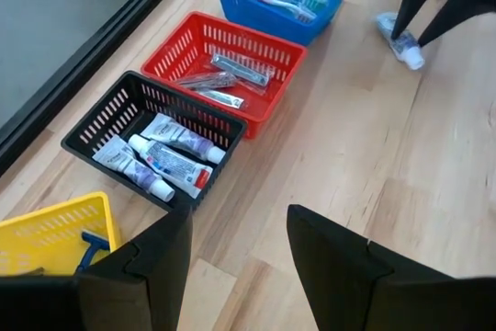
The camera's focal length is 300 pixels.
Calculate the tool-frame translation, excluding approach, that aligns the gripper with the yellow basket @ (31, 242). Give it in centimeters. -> 18.3 cm to the left, then 10.5 cm down
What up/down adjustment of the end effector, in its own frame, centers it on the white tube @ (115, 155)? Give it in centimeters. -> 4.2 cm down
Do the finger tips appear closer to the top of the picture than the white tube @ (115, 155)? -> no
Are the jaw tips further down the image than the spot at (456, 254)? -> no
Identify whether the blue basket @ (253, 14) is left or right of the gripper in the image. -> right
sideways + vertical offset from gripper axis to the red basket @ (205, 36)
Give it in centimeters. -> 2.3 cm to the left, then 8.4 cm up
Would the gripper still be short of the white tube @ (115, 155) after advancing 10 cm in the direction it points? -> yes
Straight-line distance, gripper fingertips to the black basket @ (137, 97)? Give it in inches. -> roughly 11.0 in
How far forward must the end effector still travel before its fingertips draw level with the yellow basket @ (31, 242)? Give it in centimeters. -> roughly 14.0 cm
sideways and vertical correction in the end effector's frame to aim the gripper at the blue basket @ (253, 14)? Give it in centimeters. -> 3.9 cm to the right, then 11.1 cm up
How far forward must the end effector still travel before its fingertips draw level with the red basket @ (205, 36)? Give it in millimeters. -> roughly 314 mm
